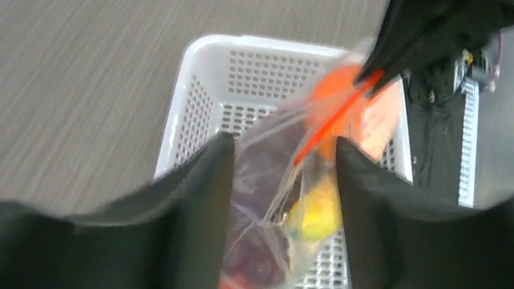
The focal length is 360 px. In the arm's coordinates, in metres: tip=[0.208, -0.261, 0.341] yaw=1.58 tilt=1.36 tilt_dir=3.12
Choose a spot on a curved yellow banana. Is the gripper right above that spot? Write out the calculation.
Curved yellow banana: at (313, 220)
Spot straight below the gripper: (254, 233)
Error right in the picture ≈ 0.033 m
Error up in the picture ≈ -0.015 m, ignoring height (the point only appears above the landing spot because of the viewpoint)
Picture right, in the arm's axes = (cos(yaw), sin(yaw)) = (cos(1.58), sin(1.58)) = (-0.009, 1.000)
Picture up, in the arm's axes = (-sin(yaw), cos(yaw)) = (-1.000, -0.009)
Move = error right · picture right + error up · picture up = 0.033 · (-0.009, 1.000) + (-0.015) · (-1.000, -0.009) = (0.015, 0.033) m
Target = tip + move = (0.208, -0.261) + (0.015, 0.033) = (0.223, -0.228) m
Distance to move = √(0.015² + 0.033²) = 0.036 m
Lined up (within 0.02 m)? 0.036 ≥ 0.02, so no
